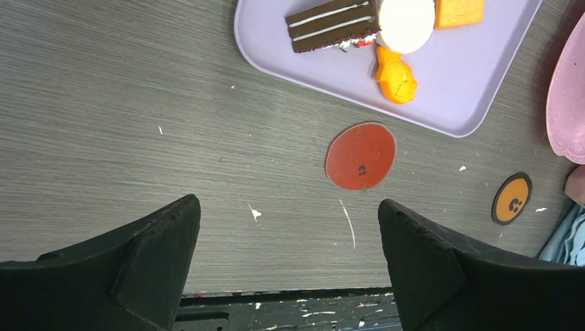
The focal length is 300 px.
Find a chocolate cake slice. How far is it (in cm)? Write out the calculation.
Position in the image: (340, 23)
Opposite edges: (288, 29), (378, 19)
Size in pixels = sqrt((378 - 288)^2 + (29 - 19)^2) = 91 px
True size ≈ 7.1 cm
Distance from the camera = focal length * true size / size in pixels = 300 * 7.1 / 91 = 23.4 cm
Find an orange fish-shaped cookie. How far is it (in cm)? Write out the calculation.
Position in the image: (394, 77)
Opposite edges: (379, 46), (407, 101)
Size in pixels = sqrt((407 - 379)^2 + (101 - 46)^2) = 62 px
True size ≈ 6.2 cm
Distance from the camera = focal length * true size / size in pixels = 300 * 6.2 / 62 = 30.0 cm
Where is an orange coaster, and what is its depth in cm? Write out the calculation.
Position in the image: (362, 148)
Opposite edges: (344, 188), (376, 123)
Size in pixels = sqrt((376 - 344)^2 + (188 - 123)^2) = 72 px
True size ≈ 7.8 cm
Distance from the camera = focal length * true size / size in pixels = 300 * 7.8 / 72 = 32.5 cm
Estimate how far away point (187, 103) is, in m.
0.244
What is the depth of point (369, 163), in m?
0.332
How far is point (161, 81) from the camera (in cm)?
23.2
